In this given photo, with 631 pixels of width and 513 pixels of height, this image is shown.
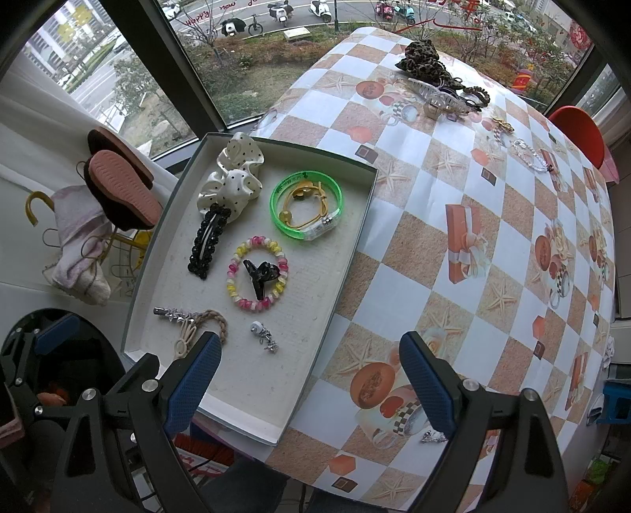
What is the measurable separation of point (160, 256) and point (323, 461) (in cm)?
30.3

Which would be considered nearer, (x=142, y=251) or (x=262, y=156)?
(x=262, y=156)

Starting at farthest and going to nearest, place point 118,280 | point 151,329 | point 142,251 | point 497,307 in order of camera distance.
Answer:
point 142,251 > point 118,280 > point 151,329 > point 497,307

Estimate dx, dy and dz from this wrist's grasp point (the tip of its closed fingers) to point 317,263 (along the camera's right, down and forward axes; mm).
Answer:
(7, -43, 115)

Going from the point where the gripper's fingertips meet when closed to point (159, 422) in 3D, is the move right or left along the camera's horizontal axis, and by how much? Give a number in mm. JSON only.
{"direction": "left", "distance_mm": 48}

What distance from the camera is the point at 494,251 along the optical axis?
23.1 cm

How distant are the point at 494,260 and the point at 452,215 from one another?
0.077 metres

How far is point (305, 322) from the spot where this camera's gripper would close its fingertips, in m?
0.107

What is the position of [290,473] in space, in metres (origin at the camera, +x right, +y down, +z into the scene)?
(-0.022, 0.235, 0.206)

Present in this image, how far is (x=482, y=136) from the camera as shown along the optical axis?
26.0cm

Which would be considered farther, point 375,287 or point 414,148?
point 414,148

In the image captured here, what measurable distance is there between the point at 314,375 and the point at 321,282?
9.4cm

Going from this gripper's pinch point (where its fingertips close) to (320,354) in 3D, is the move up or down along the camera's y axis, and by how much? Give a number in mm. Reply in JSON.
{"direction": "down", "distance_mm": 48}

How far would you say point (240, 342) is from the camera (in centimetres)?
23.5

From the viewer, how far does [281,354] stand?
9.11 inches

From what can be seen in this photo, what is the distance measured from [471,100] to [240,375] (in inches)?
21.35

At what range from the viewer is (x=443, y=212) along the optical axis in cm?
24.6

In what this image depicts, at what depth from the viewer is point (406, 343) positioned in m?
0.102

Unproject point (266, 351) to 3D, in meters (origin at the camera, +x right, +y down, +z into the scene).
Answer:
(-0.043, 0.082, 0.233)

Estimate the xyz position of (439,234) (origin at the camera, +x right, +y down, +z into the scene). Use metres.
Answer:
(0.145, -0.040, 0.242)

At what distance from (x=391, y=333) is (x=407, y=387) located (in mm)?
63

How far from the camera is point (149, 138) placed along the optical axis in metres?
1.466

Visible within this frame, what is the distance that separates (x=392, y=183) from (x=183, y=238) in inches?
10.03

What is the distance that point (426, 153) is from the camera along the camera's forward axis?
26.0 centimetres

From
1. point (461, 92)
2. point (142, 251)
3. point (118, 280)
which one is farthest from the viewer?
point (142, 251)

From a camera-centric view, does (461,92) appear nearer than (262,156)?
No

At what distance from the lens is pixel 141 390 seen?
0.064 meters
